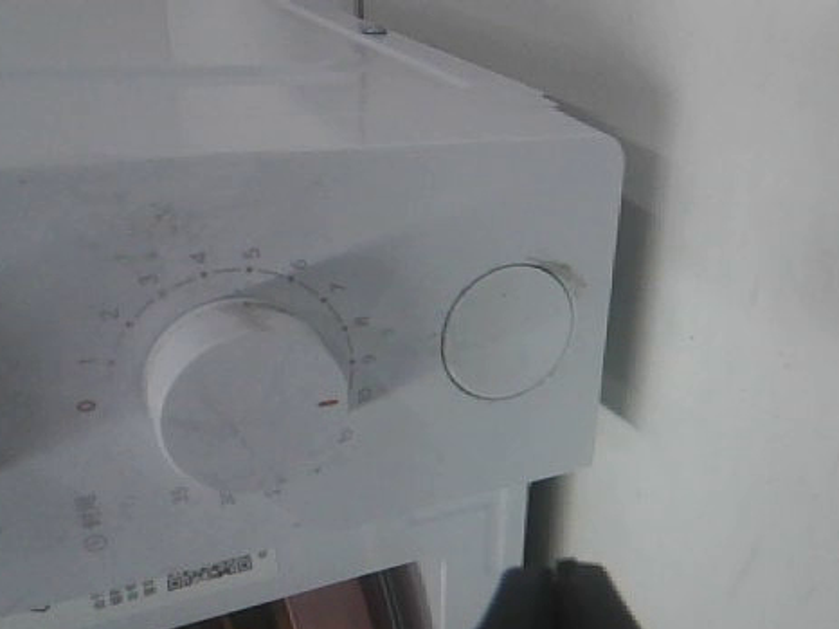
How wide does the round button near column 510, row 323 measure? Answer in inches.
1.4 in
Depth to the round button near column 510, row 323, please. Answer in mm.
219 mm
